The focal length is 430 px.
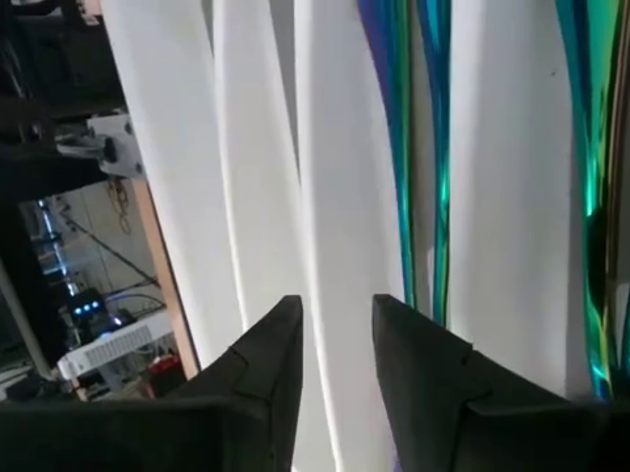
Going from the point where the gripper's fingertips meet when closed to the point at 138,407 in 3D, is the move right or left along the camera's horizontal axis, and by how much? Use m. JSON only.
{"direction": "left", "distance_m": 0.022}

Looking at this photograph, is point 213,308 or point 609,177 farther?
point 213,308

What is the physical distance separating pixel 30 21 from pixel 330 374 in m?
0.264

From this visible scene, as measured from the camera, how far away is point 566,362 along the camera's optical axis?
0.136 metres

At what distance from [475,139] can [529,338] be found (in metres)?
0.069

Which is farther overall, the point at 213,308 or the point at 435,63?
the point at 213,308

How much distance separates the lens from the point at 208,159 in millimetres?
227

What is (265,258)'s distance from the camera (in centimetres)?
20.9

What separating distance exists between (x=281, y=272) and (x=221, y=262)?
39mm

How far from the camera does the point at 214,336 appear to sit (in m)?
0.239

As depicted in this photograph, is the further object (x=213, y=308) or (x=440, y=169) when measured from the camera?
(x=213, y=308)

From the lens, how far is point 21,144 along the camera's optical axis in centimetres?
24.2

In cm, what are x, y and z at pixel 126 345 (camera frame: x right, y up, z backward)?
(-126.5, -73.6, -281.3)

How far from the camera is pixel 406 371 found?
84 mm

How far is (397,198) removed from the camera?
16.7cm

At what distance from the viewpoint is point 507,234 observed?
13.5 cm

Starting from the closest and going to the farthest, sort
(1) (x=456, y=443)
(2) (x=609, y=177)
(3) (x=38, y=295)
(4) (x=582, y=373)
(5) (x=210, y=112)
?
(1) (x=456, y=443) → (2) (x=609, y=177) → (4) (x=582, y=373) → (5) (x=210, y=112) → (3) (x=38, y=295)

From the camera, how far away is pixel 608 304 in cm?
12.0

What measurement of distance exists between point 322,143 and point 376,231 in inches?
1.66

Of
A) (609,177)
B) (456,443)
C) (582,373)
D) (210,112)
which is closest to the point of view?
(456,443)

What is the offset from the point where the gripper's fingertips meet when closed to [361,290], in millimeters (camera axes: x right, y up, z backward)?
(11, -2, -66)

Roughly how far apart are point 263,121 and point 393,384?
14.0 cm

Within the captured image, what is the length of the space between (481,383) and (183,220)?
0.192 m

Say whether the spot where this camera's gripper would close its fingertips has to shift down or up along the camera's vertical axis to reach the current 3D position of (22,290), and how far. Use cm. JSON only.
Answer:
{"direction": "down", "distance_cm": 7.3}

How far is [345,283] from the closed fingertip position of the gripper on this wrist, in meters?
0.062

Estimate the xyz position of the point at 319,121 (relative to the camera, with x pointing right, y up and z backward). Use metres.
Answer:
(0.002, 0.041, -0.151)

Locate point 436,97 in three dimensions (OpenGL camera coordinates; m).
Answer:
(0.040, 0.045, -0.140)
